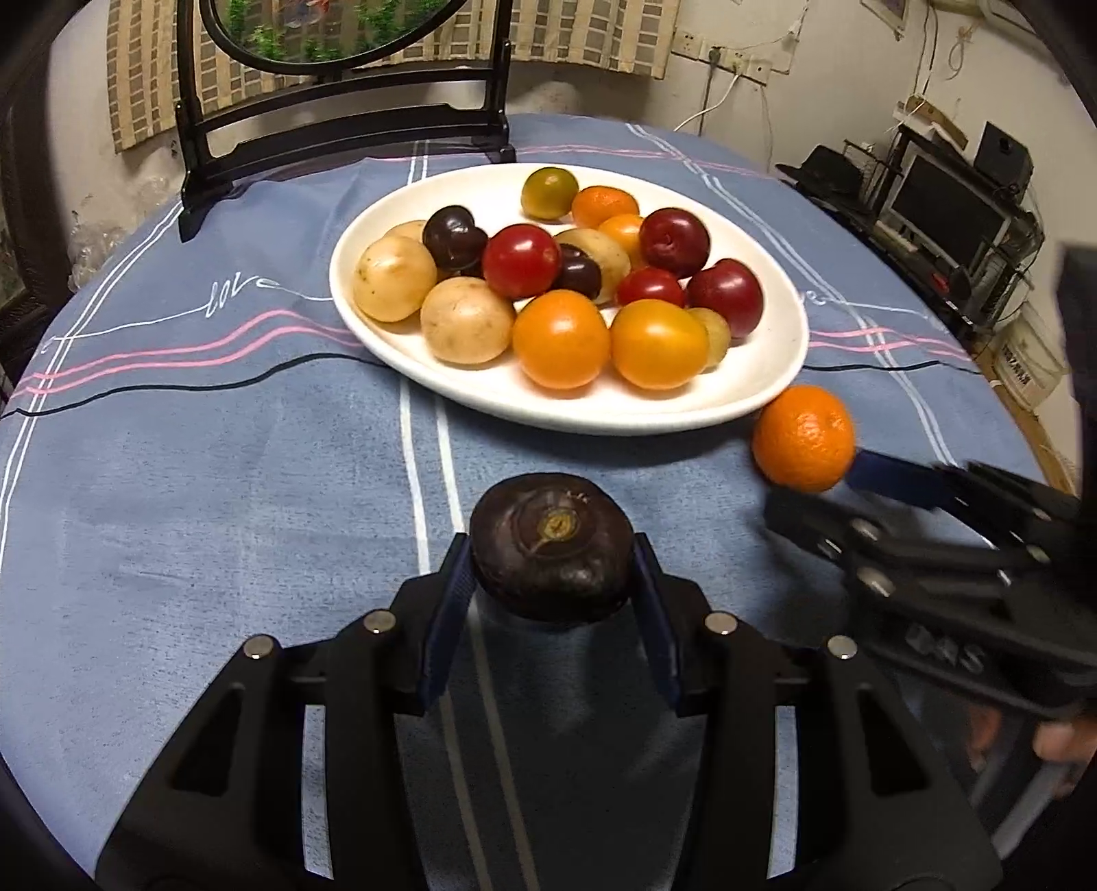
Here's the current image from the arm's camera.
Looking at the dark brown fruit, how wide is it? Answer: 1.7 in.
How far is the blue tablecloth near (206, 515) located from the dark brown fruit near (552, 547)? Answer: 5.3 in.
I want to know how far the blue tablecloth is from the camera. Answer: 4.8 in.
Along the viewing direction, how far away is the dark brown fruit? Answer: 4.1 in.
